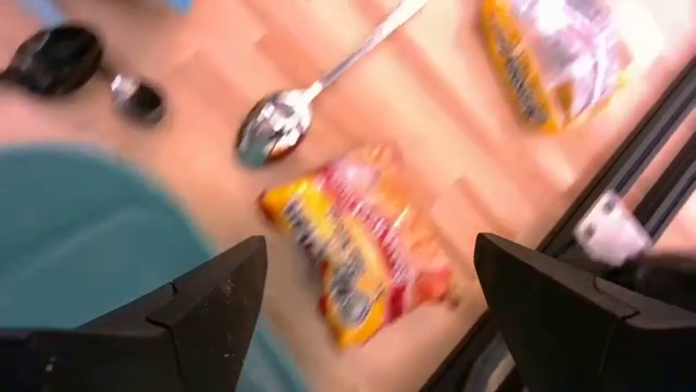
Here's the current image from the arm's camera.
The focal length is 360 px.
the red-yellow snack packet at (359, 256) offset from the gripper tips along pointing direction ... 103 mm.
